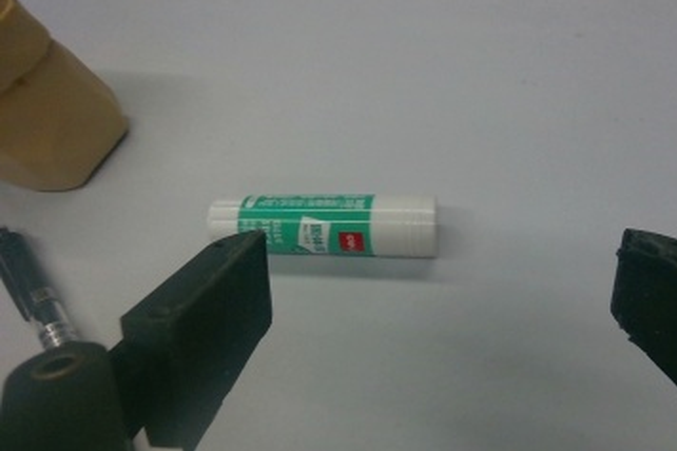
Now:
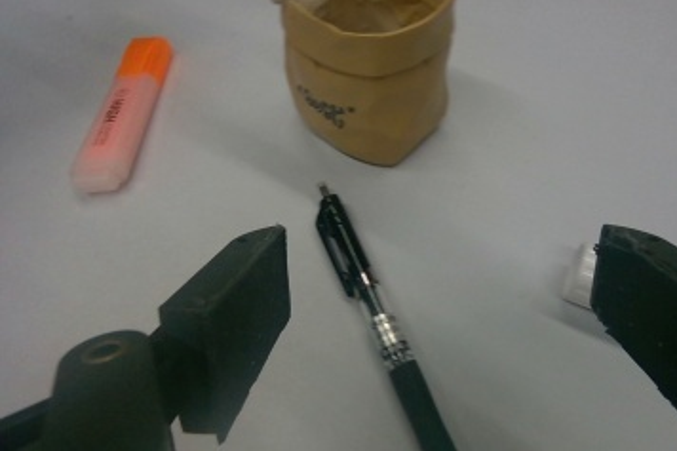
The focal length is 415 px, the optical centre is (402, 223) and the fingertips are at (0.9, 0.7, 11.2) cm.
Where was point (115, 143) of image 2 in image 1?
out of view
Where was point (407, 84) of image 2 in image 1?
[15, 107]
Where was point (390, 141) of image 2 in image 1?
[51, 165]
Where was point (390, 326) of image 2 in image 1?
[56, 332]
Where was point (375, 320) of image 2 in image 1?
[43, 331]
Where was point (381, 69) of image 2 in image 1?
out of view
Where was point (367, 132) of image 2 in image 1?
[19, 163]
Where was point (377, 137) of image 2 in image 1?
[33, 166]
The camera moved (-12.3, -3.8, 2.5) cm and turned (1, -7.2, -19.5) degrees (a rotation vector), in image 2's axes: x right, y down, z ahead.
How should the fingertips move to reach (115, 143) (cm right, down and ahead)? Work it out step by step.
Match in image 1: out of view, so can't triangulate
Estimated depth ≈ 21.1 cm
Right of the camera = (x - centre x) * depth / focal length = (115 - 402) * 21.1 / 415 = -14.6 cm
Down from the camera = (y - centre y) * depth / focal length = (143 - 223) * 21.1 / 415 = -4.1 cm
Offset = (right, down, depth) - fingertips = (-14.6, -4.1, 21.1) - (0.9, 0.7, 11.2) = (-15.5, -4.8, 9.9) cm
Between the fingers? no
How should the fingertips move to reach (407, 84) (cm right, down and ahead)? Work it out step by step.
Match in image 1: (15, 107)
Lens distortion: small
Corrected for the turn = (15, 107) rotated by (-1, 7.2, 19.5) degrees = (155, 23)
Disparity in x = 155 - 407 = -252 px
Pixels from centre = 155 - 402 = -247 px
Depth = (focal length * move right - pixels from centre * move ahead) / disparity = (415 * (-12.3) - (-247) * 2.5) / (-252) = (-5104.5 - (-617.5)) / (-252) = -4487 / (-252) = 17.8 cm
Right of the camera = (x - centre x) * depth / focal length = (407 - 402) * 17.8 / 415 = 0.2 cm
Down from the camera = (y - centre y) * depth / focal length = (84 - 223) * 17.8 / 415 = -6.0 cm
Offset = (right, down, depth) - fingertips = (0.2, -6.0, 17.8) - (0.9, 0.7, 11.2) = (-0.7, -6.7, 6.6) cm
Between the fingers? no
